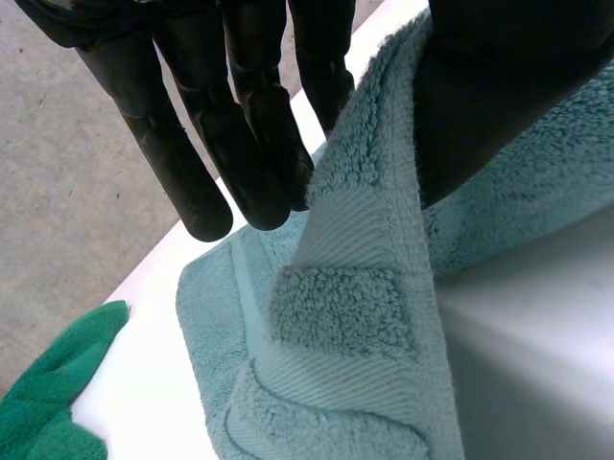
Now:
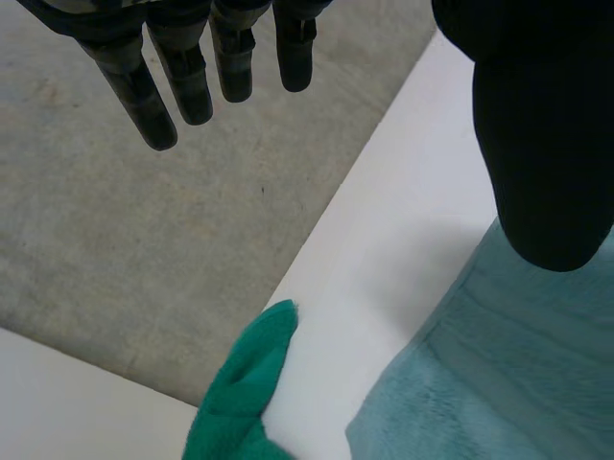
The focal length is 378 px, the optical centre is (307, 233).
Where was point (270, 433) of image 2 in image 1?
[76, 418]
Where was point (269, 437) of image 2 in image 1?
[74, 421]
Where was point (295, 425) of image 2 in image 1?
[101, 408]
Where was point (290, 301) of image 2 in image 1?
[122, 302]
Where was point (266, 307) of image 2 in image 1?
[100, 305]
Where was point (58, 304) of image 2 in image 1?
out of view
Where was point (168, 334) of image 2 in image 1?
out of view
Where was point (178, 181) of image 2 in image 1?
[26, 171]
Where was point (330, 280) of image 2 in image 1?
[162, 287]
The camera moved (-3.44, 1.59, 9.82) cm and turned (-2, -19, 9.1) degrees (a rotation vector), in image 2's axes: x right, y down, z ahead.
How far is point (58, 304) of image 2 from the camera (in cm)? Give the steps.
Match in image 1: out of view, so can't triangulate
Depth by eye ≈ 54.5 cm
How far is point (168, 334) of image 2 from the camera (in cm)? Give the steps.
Match in image 1: out of view, so can't triangulate
Depth by eye ≈ 58.8 cm
